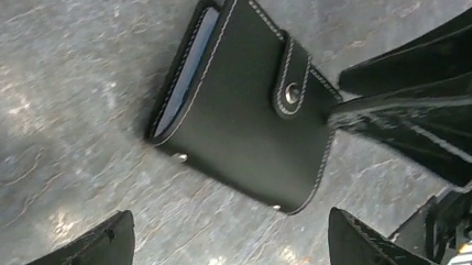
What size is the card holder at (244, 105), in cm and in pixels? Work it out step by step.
Real size ≈ 7.8 cm
Edges: (216, 178), (289, 34)
Size in pixels = √((289 - 216)² + (178 - 34)²) = 161 px
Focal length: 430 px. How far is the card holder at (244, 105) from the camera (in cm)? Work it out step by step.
Depth = focal length · real size / size in pixels = 430 · 7.8 / 161 = 20.8 cm
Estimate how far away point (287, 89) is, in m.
0.209
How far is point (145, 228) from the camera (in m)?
0.193
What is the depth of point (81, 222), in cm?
17.2
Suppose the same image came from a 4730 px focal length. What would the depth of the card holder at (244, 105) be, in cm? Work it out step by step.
Depth = focal length · real size / size in pixels = 4730 · 7.8 / 161 = 229.2 cm
